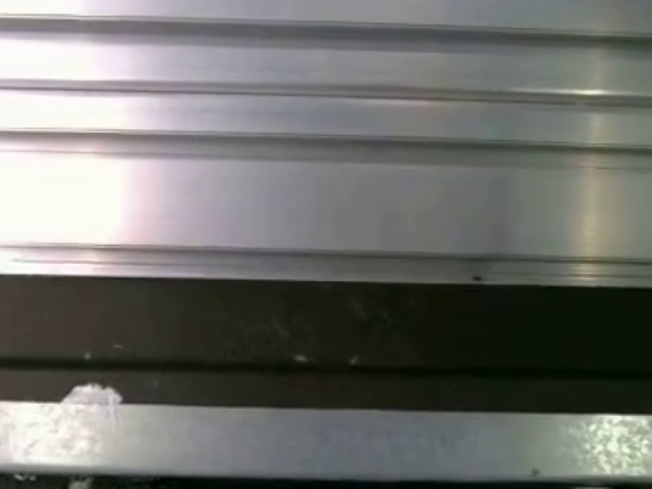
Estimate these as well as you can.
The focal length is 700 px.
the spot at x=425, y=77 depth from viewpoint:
0.24 m
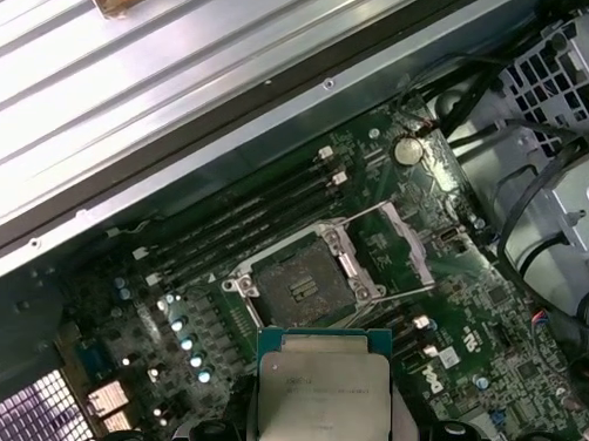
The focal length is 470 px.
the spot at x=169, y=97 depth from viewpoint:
0.36 m
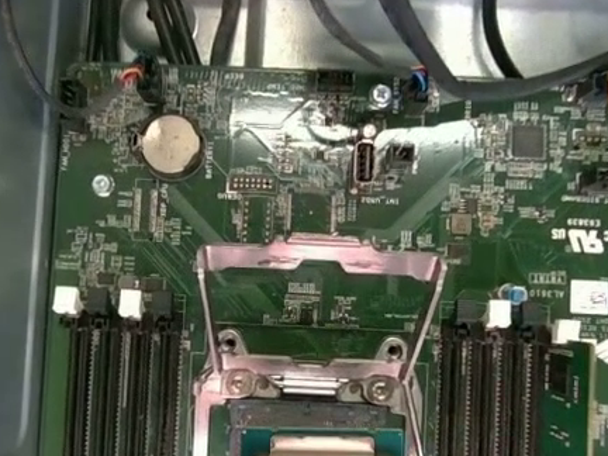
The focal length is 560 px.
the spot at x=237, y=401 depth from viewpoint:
0.15 m
